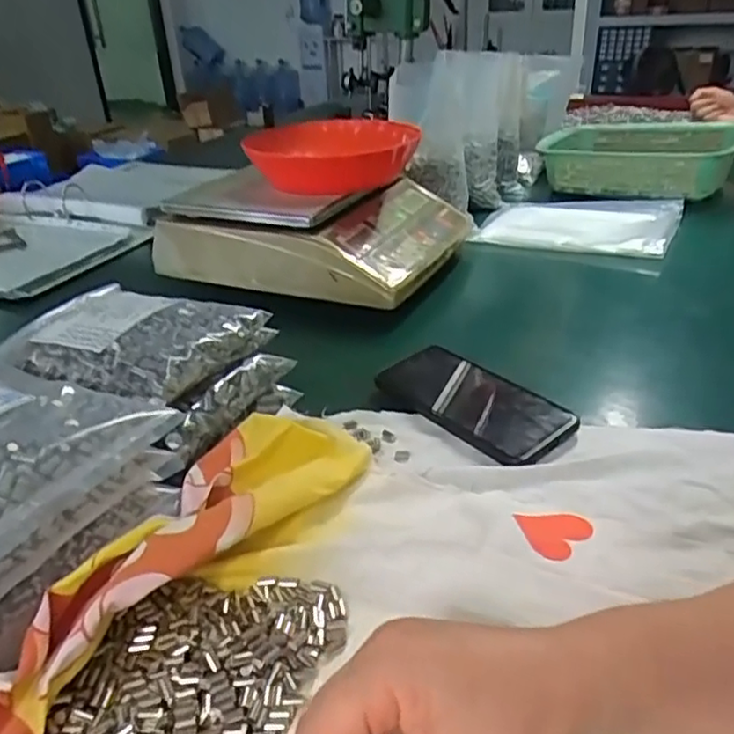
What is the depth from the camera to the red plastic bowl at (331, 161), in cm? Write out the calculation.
Edges: (241, 146), (417, 146)
Real span across the line of sight ≈ 21.5 cm
Span in the image = 417 - 241 = 176 px
Focal length ≈ 640 px
Distance from the camera = focal length × real span / span in the image = 640 × 21.5 / 176 = 78.2 cm
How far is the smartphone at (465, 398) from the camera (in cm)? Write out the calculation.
Edges: (392, 365), (555, 447)
Real span across the line of sight ≈ 14.9 cm
Span in the image = √((555 - 392)² + (447 - 365)²) = 182 px
Distance from the camera = focal length × real span / span in the image = 640 × 14.9 / 182 = 52.4 cm
